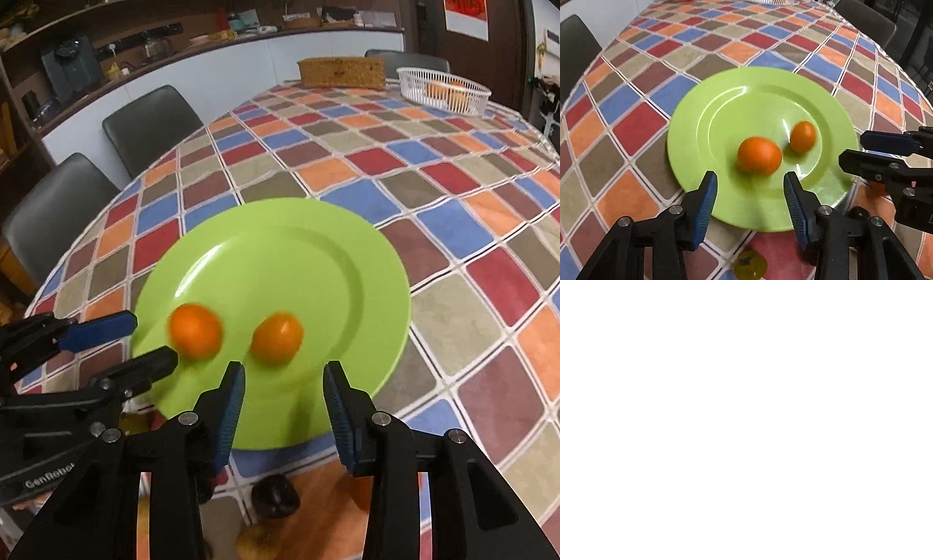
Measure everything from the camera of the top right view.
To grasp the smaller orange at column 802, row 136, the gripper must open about 2.9cm.
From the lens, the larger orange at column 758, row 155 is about 15.2cm away.
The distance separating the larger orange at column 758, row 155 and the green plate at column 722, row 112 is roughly 9.3cm.
